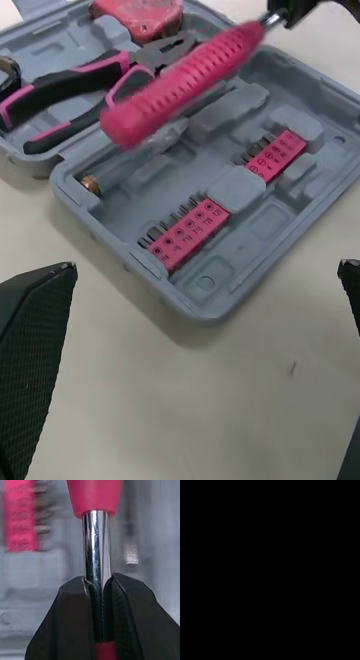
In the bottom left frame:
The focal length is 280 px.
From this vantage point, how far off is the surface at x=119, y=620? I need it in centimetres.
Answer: Roughly 7.7 cm.
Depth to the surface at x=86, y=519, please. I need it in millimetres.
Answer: Roughly 101 mm.
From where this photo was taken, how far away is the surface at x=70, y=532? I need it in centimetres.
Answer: Roughly 16.2 cm.
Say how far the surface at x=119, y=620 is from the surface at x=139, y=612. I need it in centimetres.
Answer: Roughly 0.8 cm.
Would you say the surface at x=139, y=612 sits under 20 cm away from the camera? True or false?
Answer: True.
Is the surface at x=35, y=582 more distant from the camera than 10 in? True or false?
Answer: False.
